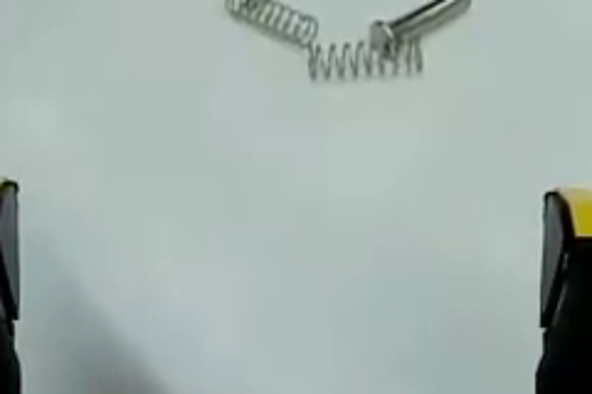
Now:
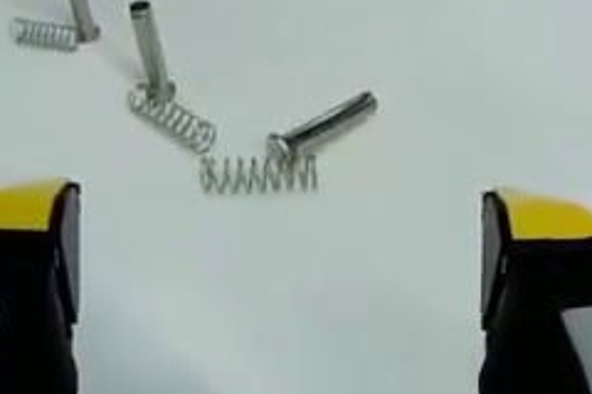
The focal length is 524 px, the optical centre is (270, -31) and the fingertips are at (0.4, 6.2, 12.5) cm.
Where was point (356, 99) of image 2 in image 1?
out of view
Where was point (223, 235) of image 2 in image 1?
[330, 117]
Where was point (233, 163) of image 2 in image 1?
[338, 49]
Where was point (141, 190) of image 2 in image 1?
[241, 86]
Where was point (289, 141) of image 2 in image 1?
[394, 26]
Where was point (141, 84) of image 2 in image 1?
out of view
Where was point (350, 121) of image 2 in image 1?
[450, 12]
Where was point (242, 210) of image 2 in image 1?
[346, 94]
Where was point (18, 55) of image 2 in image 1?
out of view
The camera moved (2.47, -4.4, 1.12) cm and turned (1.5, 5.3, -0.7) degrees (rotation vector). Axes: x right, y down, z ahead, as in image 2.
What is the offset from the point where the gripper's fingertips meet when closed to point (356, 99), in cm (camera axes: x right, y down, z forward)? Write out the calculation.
In image 1: out of view, so can't triangulate
Depth by eye ≈ 25.5 cm
Right of the camera ≈ 4.3 cm
Down from the camera ≈ 6.6 cm
From the fingertips = (right, down, depth) - fingertips = (4.3, 6.6, 25.5) - (0.4, 6.2, 12.5) = (3.9, 0.4, 13.0) cm
Between the fingers? no
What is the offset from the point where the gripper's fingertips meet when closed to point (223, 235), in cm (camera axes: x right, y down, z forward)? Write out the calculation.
In image 1: (330, 117)
Lens distortion: too large to triangulate
Depth by eye ≈ 19.9 cm
Right of the camera ≈ -2.0 cm
Down from the camera ≈ 11.2 cm
From the fingertips = (right, down, depth) - fingertips = (-2.0, 11.2, 19.9) - (0.4, 6.2, 12.5) = (-2.4, 5.0, 7.4) cm
Between the fingers? no
